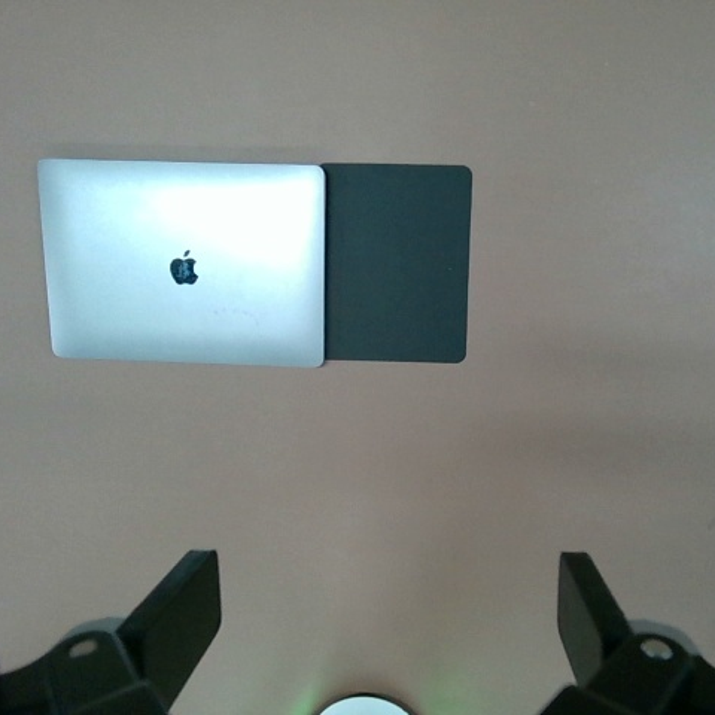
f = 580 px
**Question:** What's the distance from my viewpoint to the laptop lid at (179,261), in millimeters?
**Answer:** 612

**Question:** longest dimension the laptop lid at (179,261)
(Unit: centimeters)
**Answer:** 30

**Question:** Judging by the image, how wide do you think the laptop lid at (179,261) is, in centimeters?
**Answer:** 21

